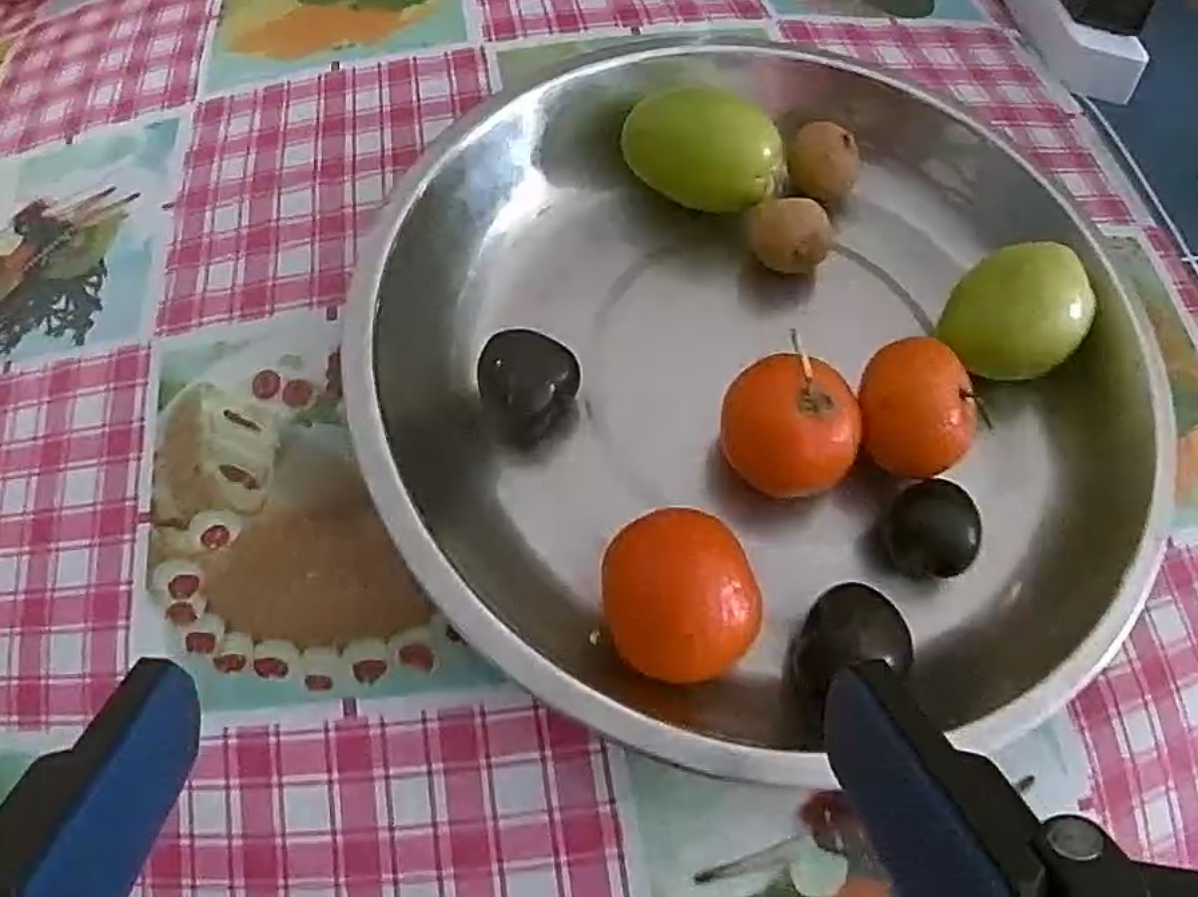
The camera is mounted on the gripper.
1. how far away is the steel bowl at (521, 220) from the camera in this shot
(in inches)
9.7 in
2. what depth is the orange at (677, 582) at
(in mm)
164 mm
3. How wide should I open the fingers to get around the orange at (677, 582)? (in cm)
3.3 cm
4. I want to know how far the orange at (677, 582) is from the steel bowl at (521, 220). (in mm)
131 mm
